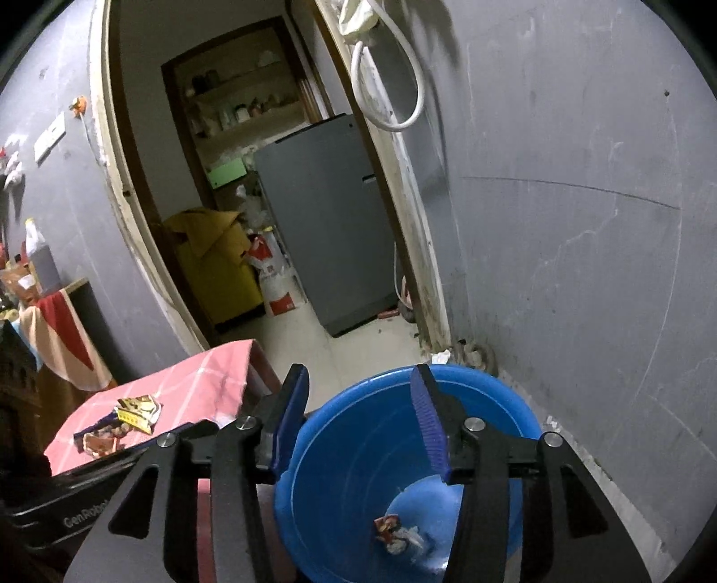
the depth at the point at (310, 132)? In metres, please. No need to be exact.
0.88 metres
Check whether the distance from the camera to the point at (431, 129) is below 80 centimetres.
yep
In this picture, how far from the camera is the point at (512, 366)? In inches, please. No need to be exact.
27 inches
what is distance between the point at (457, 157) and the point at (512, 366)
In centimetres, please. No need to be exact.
59 centimetres
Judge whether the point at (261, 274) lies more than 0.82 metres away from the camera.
yep
